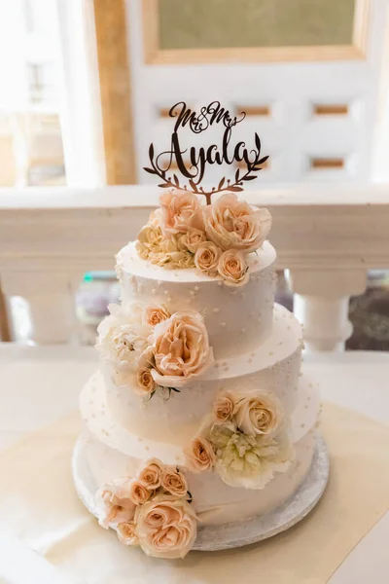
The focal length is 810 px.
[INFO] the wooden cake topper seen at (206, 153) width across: 0.149 m
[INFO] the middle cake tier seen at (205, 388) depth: 0.994 m
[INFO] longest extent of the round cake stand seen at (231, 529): 0.302 m
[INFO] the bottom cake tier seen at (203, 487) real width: 0.282 m
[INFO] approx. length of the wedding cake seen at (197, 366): 0.560 m
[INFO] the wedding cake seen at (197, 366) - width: 0.265 m
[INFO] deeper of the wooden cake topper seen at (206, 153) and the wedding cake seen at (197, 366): the wooden cake topper
